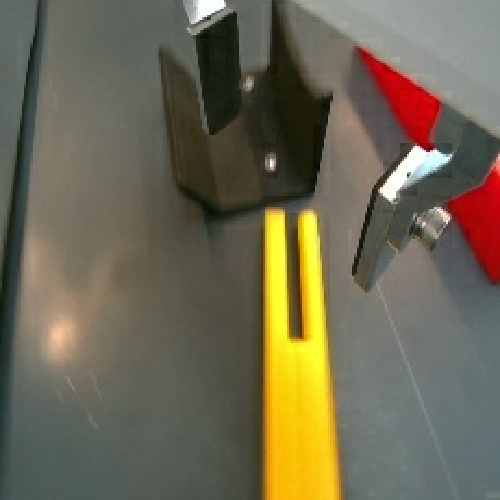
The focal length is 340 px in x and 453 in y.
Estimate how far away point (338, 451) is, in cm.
19.8
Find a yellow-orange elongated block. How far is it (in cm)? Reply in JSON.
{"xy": [301, 459], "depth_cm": 18.2}
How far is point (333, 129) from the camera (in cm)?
31.0
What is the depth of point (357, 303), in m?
0.239
